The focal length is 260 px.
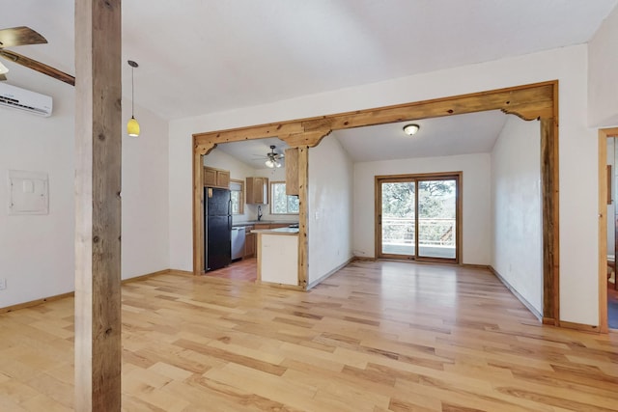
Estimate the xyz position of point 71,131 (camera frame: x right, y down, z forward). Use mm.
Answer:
(-3295, -1033, 3668)

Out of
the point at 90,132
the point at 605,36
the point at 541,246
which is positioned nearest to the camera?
the point at 90,132

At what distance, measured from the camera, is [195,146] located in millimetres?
4809

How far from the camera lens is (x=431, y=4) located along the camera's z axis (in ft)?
7.38

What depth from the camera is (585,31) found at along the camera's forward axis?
8.08ft

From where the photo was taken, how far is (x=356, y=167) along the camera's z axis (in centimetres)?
649

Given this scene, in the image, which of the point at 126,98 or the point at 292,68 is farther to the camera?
the point at 126,98

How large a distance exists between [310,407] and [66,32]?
4427 mm

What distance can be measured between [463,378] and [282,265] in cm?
272

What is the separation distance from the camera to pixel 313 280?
4137mm

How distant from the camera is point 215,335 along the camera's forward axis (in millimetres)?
2502

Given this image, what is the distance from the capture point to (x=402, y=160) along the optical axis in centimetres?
608

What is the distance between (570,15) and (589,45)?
0.56 m

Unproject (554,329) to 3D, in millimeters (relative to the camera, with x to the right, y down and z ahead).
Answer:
(2433, 1224, 2613)

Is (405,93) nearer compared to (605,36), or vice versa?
(605,36)

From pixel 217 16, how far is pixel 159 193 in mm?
3364

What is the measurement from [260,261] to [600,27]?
463 centimetres

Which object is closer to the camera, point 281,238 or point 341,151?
point 281,238

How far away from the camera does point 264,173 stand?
7.77m

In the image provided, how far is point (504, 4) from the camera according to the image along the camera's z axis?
2213mm

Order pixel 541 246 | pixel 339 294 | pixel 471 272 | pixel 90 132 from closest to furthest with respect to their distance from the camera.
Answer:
pixel 90 132, pixel 541 246, pixel 339 294, pixel 471 272

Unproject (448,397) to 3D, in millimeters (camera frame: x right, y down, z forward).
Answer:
(884, 1212, 1673)

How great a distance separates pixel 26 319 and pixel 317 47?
4.32 m
